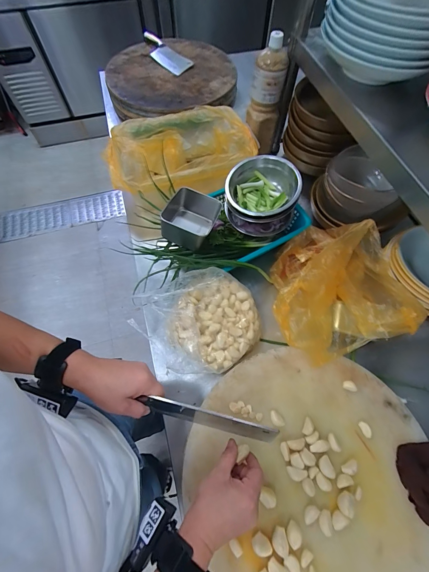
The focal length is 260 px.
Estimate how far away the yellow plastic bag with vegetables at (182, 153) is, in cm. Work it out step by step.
Opposite edges: (108, 170), (257, 142)
Actual size ≈ 42.7 cm
Size in pixels = √((257 − 108)² + (170 − 142)²) = 152 px
Depth = focal length × actual size / size in pixels = 260 × 42.7 / 152 = 73.0 cm
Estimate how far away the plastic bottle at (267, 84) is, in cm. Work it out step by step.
Opposite edges: (282, 32), (259, 153)
Actual size ≈ 34.4 cm
Size in pixels = √((282 − 259)² + (153 − 32)²) = 123 px
Depth = focal length × actual size / size in pixels = 260 × 34.4 / 123 = 72.7 cm
